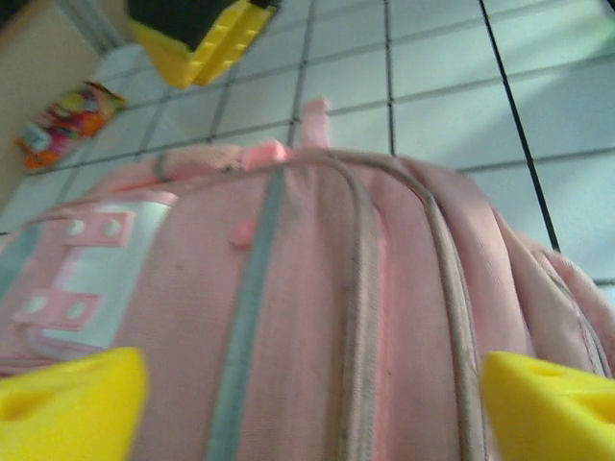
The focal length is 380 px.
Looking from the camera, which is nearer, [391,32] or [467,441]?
[467,441]

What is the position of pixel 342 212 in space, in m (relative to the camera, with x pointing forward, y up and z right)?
(0.172, 0.009, 0.017)

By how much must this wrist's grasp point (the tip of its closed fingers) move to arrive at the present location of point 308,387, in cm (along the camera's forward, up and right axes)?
(4.4, -2.2, 0.0)

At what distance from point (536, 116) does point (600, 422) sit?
0.30 m

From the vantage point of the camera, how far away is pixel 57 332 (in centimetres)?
22.1

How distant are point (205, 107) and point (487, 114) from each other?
323mm

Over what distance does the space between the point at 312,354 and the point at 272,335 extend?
19 millimetres

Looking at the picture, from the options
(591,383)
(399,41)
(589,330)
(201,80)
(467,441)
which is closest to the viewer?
(591,383)

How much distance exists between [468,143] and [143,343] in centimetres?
27.6

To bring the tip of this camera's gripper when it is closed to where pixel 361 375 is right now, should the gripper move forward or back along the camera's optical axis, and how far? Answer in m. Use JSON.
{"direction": "forward", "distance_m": 0.040}

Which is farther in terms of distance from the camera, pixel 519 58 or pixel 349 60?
pixel 349 60

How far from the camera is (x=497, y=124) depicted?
1.012 feet

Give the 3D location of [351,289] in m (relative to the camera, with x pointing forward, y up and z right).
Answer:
(0.151, -0.023, 0.018)

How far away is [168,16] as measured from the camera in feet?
0.59

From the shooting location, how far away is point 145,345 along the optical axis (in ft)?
0.60

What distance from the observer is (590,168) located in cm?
26.1

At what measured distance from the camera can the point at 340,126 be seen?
36.9 centimetres

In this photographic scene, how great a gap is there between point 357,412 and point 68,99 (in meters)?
0.59

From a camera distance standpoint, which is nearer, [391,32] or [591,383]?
[591,383]

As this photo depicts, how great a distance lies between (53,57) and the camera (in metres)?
0.62

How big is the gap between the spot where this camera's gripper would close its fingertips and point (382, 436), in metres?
0.05

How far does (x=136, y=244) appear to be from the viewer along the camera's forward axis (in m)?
0.24

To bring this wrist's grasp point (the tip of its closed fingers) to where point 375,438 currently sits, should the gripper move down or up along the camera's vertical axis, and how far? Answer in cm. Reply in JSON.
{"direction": "down", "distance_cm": 3.4}

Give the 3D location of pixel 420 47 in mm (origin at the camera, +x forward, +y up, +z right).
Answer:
(397, 195, 121)

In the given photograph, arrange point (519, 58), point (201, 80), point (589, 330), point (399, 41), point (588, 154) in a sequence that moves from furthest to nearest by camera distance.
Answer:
point (399, 41), point (519, 58), point (588, 154), point (201, 80), point (589, 330)

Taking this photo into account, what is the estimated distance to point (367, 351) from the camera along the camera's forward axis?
138 millimetres

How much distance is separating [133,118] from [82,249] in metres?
0.32
